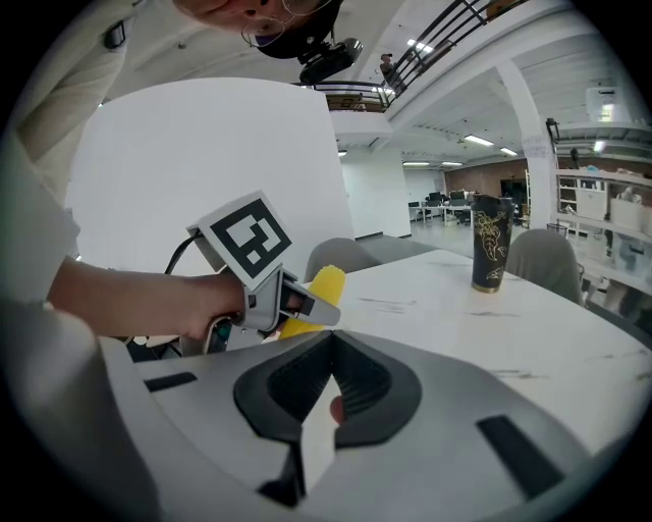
[request] Seen from the camera, which is farther off, pixel (399, 223) or the cob @ (324, 285)?
[reply] Pixel (399, 223).
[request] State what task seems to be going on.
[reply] A person seems to be using hand-held grippers to handle a yellow object at a table.
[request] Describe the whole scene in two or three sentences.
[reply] A fisheye view looks past a gripper's dark jaws over a white marble-patterned table in a large, bright indoor space. A person on the left is using another gripper, with a black-and-white square marker on it, to hold a yellow object, and a tall black cup with a gold design stands on the table. Chairs, shelves, desks and an upper level with railings are visible in the background.
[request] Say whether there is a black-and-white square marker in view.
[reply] Yes, there is.
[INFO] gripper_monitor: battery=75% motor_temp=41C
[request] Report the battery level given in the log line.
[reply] 75%
